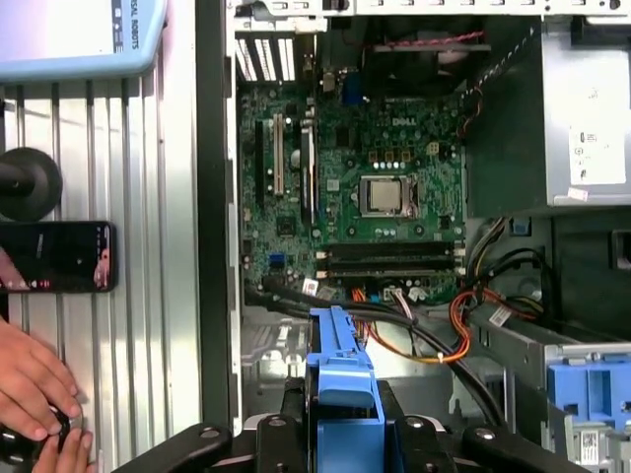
Between the point at (319, 368) and the point at (31, 268), the lens is nearest to the point at (319, 368).
The straight-line distance between the point at (319, 368) and the point at (199, 451) is 0.048 meters.
Ranking the point at (241, 234) and the point at (230, 42) by depth, the farther comes out as the point at (241, 234).
The depth of the point at (199, 451) is 0.093 meters.
The distance from the camera to the point at (144, 34) is 0.400 meters.
The photo places the point at (411, 270) at a depth of 0.417 meters.
The straight-line distance between the point at (411, 270) and the point at (144, 34) is 0.372 meters.
